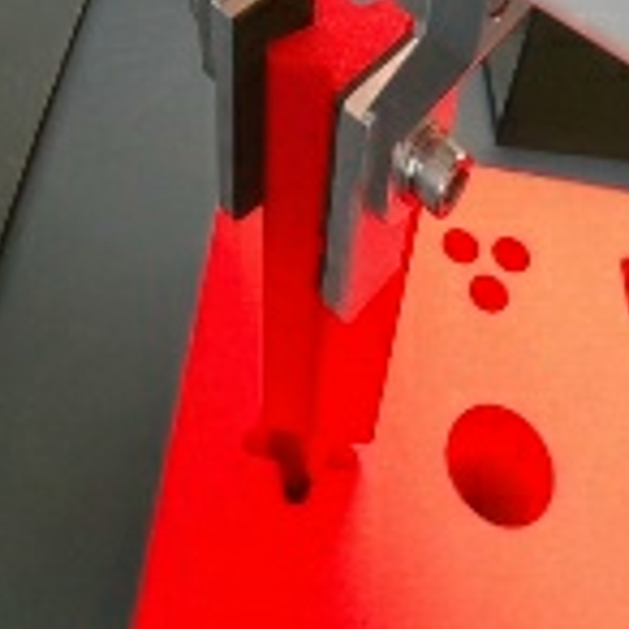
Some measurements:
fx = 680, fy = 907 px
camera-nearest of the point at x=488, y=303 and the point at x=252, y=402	The point at x=252, y=402
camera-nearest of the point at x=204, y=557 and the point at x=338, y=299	The point at x=338, y=299
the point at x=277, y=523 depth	21.0cm
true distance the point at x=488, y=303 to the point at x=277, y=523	11.4cm
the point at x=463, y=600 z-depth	20.3cm
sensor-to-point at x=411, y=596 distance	20.2cm
